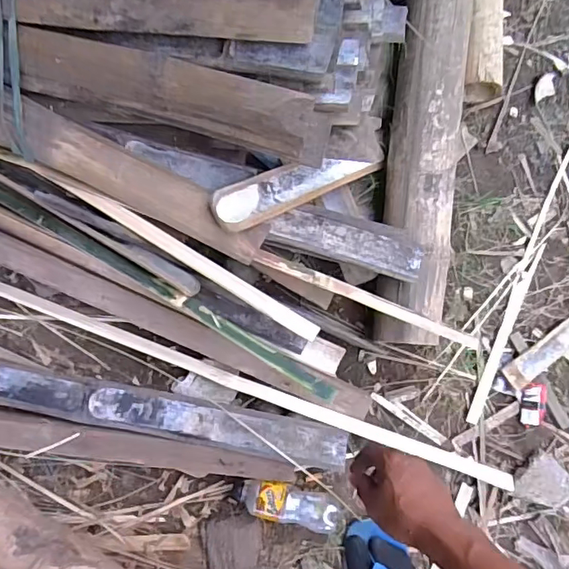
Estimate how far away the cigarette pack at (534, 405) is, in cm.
83.8
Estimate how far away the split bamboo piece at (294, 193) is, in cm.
76.4
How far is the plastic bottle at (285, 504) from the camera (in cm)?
79.3
